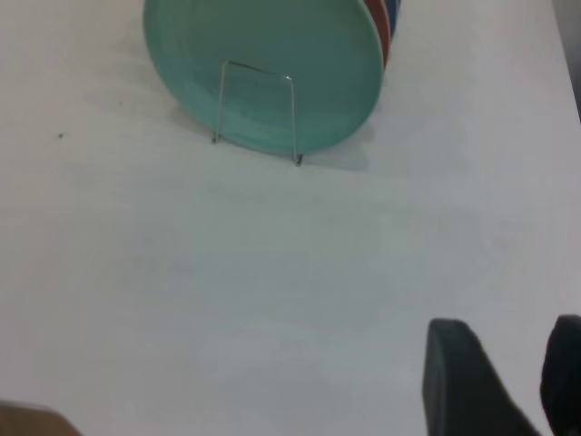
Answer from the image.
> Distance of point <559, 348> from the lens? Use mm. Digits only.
121
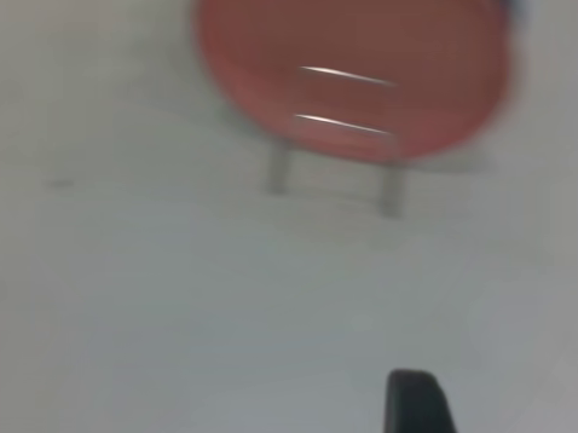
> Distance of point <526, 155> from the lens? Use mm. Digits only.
557
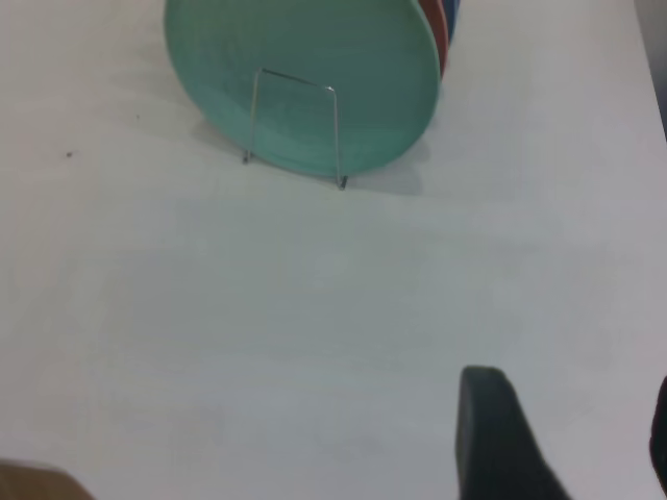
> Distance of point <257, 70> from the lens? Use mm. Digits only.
508
